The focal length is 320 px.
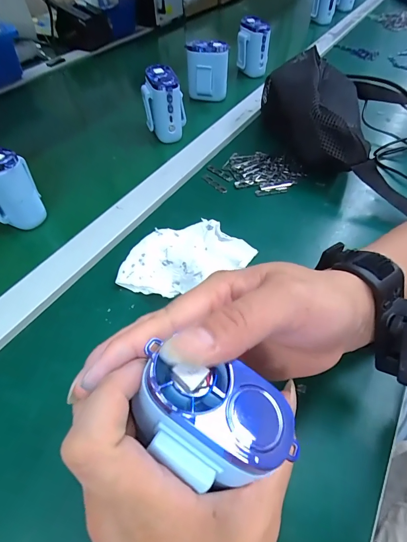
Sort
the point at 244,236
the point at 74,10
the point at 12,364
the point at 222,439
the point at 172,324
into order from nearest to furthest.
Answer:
the point at 222,439, the point at 172,324, the point at 12,364, the point at 244,236, the point at 74,10

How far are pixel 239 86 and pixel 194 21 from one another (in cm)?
51.6

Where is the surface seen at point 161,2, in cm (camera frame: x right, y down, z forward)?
(-10.6, -67.3, 79.2)

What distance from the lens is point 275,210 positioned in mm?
393

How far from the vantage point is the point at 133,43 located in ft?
2.54

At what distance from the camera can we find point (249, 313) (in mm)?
134

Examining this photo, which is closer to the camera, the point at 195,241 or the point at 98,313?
the point at 98,313

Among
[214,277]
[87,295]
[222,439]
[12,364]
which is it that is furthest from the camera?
[87,295]

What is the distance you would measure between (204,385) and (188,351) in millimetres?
20

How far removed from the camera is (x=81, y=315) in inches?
11.24

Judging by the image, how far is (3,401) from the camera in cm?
24.0

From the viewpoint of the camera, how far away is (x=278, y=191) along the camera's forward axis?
399 mm

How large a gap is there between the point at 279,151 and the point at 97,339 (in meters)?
0.37

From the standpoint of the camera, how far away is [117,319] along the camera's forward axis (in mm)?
284

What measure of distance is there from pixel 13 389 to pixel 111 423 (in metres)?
0.18

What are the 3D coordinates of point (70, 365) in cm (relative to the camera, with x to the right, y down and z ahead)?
(-11.0, 7.8, 26.0)

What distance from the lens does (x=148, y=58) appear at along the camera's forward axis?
79.5 cm

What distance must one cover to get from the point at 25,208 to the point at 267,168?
0.985ft

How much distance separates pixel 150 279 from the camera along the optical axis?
0.31m

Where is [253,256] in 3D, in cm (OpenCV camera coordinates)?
(5.1, -1.5, 32.5)

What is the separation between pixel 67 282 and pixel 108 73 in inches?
25.99

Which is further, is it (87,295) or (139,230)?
(139,230)

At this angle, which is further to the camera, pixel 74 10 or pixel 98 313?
pixel 74 10
